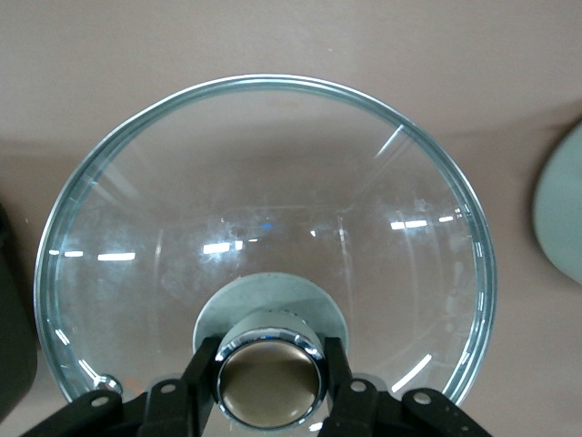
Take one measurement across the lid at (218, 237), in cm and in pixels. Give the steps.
Physical size ≈ 22.9 cm
Edges: (43, 236), (490, 239)
Size in pixels = √((490 - 43)² + (239 - 236)²) = 447 px
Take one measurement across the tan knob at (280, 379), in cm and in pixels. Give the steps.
Physical size ≈ 3.6 cm
Edges: (222, 399), (314, 368)
Size in pixels = √((314 - 222)² + (399 - 368)²) = 97 px
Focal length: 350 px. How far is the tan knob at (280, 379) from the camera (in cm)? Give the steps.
Distance from the camera = focal length · physical size / size in pixels = 350 · 3.6 / 97 = 13.0 cm
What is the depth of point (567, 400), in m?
0.559
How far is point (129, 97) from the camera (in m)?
0.408
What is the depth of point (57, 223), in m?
0.176
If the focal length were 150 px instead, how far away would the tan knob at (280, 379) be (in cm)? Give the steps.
Distance from the camera = focal length · physical size / size in pixels = 150 · 3.6 / 97 = 5.6 cm
